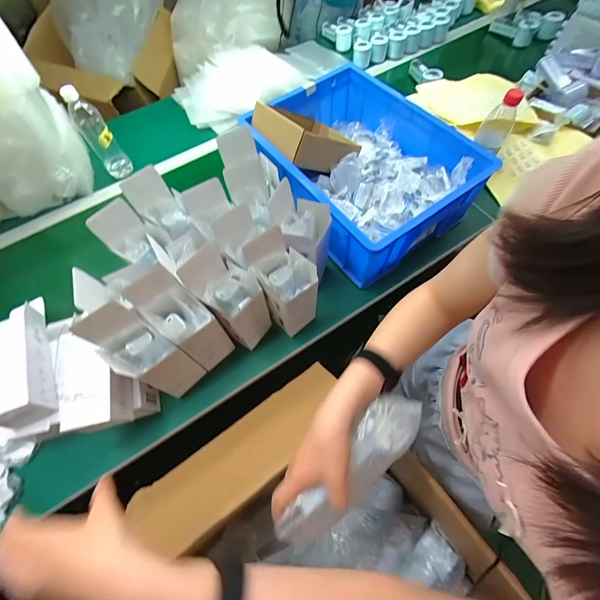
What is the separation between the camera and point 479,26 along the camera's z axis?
3.352 feet

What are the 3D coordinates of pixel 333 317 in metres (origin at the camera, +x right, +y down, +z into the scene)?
(0.073, 0.038, 0.661)

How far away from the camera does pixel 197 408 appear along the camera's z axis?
0.597 m

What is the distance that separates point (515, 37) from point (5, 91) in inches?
54.81

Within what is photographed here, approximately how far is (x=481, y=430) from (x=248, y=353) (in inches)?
17.74

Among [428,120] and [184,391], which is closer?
[184,391]

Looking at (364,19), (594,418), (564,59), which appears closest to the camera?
(594,418)

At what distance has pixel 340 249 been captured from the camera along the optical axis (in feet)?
2.182

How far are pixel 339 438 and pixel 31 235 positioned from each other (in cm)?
99.6

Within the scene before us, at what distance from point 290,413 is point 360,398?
26.8cm

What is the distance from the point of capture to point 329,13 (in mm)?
1074

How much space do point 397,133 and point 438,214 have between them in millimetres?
303

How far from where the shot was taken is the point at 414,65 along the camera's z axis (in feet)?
3.025

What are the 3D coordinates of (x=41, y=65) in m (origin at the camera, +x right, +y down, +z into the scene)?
(-1.111, -1.011, 1.312)

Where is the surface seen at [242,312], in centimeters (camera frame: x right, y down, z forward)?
(-9.6, 2.0, 50.9)

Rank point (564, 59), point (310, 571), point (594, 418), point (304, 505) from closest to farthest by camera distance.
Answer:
1. point (594, 418)
2. point (310, 571)
3. point (304, 505)
4. point (564, 59)

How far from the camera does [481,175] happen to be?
1.891 ft

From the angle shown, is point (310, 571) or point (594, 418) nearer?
point (594, 418)

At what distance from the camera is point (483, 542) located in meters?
0.403

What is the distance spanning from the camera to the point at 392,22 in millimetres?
995

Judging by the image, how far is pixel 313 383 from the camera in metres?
0.585

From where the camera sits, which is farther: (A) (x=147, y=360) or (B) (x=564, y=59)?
(B) (x=564, y=59)

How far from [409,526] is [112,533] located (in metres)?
0.527
